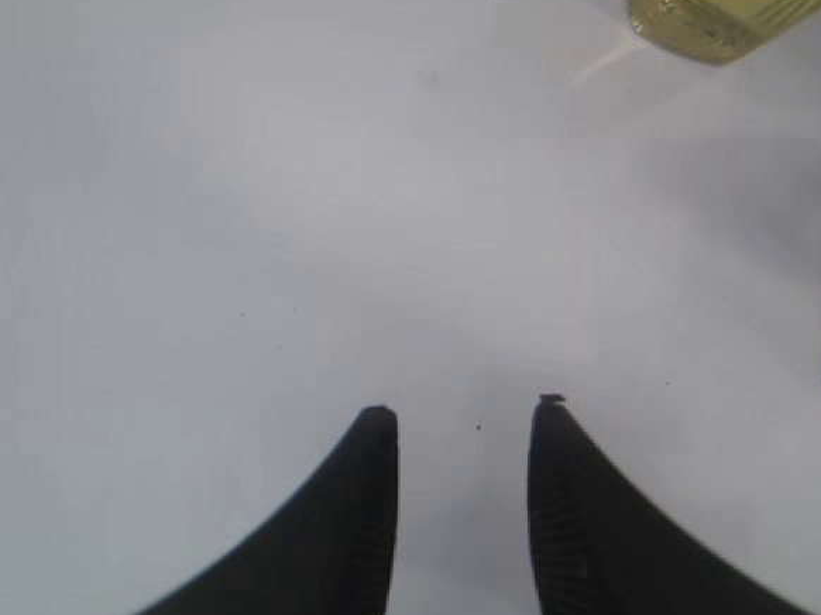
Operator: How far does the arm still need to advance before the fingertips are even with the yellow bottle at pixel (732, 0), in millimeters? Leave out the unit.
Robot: 177
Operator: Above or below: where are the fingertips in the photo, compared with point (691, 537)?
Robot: above
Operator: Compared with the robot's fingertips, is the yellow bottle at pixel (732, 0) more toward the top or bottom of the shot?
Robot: top
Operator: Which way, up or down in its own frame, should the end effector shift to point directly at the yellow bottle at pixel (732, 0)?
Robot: up
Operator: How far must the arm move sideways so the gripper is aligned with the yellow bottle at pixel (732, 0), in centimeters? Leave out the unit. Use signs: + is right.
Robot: +10.0
